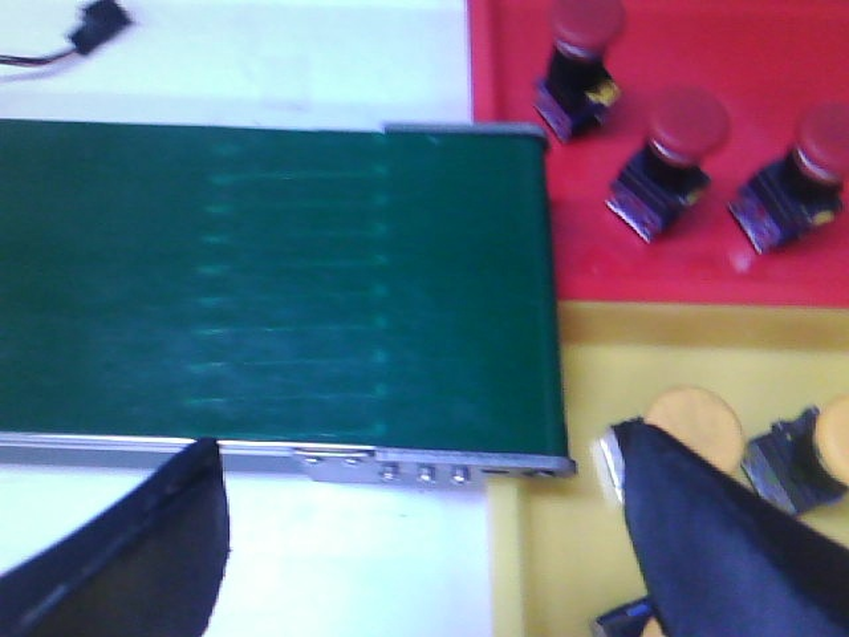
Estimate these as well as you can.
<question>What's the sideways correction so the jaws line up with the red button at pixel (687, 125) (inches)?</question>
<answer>4.8 inches to the right</answer>
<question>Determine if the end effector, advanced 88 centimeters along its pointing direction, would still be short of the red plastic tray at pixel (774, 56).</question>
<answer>no</answer>
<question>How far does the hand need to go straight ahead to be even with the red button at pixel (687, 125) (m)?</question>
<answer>0.221 meters</answer>
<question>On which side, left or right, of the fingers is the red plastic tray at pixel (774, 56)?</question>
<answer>right</answer>
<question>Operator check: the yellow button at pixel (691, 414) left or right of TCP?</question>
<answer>right</answer>
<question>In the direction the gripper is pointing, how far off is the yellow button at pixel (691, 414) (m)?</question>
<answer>0.130 meters</answer>
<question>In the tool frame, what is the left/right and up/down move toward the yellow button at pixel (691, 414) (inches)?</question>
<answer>4.0 inches to the right; 2.4 inches down</answer>
